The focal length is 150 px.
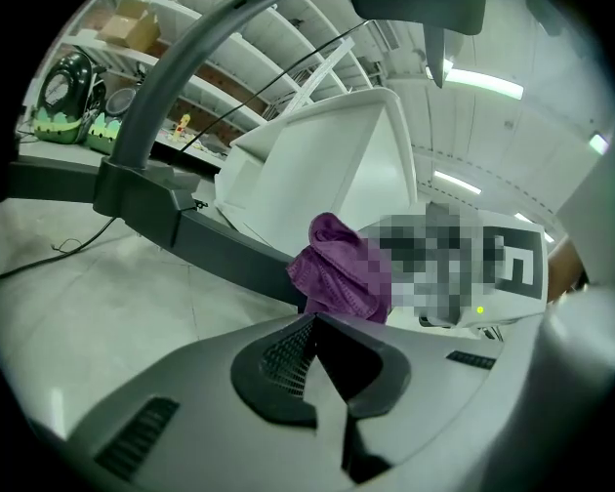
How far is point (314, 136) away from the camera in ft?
0.880

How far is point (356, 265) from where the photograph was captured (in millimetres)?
114

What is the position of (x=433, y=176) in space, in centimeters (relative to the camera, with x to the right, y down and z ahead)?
(334.1, -184.4, 293.4)

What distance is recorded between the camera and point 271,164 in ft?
1.179

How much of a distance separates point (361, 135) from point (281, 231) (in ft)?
0.721

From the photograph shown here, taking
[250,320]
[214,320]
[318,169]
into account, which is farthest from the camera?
[318,169]

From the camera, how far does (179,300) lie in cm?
16.5

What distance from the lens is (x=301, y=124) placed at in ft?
1.019

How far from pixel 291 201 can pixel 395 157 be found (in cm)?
24.9

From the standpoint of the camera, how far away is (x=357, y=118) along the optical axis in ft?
0.664

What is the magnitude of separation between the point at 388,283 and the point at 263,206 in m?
0.316

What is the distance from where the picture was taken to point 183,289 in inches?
7.21

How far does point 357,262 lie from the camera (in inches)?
4.54

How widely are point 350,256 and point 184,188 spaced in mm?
425

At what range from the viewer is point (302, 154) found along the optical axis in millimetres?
283

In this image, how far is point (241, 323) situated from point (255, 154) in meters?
0.869

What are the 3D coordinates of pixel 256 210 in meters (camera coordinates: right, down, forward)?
(-0.131, -0.091, 0.361)

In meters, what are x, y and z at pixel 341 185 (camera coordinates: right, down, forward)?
(0.050, -0.090, 0.207)

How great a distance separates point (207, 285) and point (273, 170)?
299mm

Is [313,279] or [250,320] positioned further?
[250,320]

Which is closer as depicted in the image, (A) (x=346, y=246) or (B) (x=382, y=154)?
(A) (x=346, y=246)

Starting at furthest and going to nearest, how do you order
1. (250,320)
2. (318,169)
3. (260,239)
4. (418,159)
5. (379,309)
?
(418,159) > (260,239) > (318,169) > (250,320) > (379,309)
